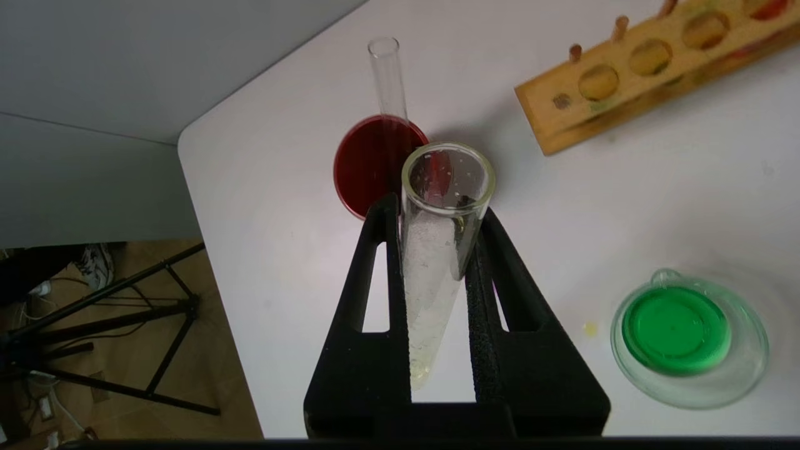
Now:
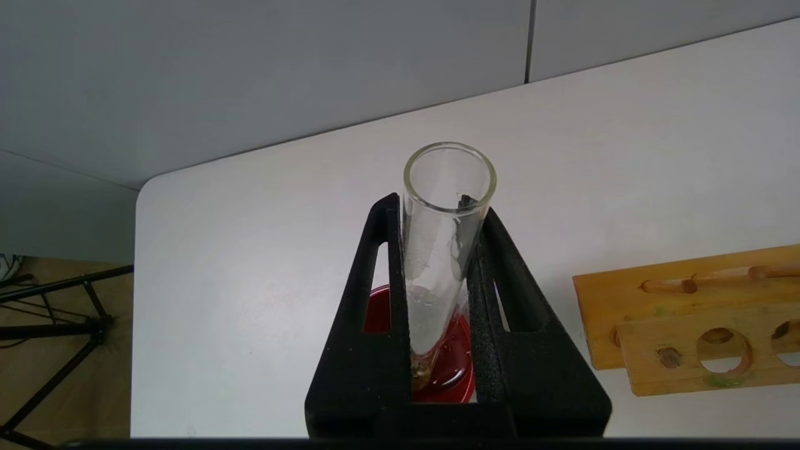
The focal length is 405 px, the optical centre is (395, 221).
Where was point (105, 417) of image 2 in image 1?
[218, 374]
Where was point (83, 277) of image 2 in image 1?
[163, 262]
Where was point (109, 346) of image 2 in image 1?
[203, 319]
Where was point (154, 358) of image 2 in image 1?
[226, 260]
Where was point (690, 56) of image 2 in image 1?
out of view
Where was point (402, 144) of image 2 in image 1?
[362, 33]
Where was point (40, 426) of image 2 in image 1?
[172, 390]
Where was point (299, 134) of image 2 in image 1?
[280, 53]
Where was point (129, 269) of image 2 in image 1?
[200, 246]
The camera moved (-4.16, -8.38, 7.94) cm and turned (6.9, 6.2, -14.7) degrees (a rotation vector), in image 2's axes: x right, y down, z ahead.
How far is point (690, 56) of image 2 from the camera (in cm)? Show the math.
In image 1: out of view, so can't triangulate
Depth by eye ≈ 30.5 cm
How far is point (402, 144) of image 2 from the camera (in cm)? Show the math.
In image 1: (362, 33)
Lens distortion: small
Corrected for the turn = (362, 33) rotated by (-6.9, -6.2, 14.7) degrees = (362, 80)
Parallax in y = 80 − 144 = -64 px
Pixels from centre = 80 − 221 = -141 px
Depth = (focal length × move down − pixels from centre × move ahead) / parallax = (405 × (-8.38) − (-141) × 7.94) / (-64) = (-3393.9 − (-1119.54)) / (-64) = -2274.36 / (-64) = 35.5 cm
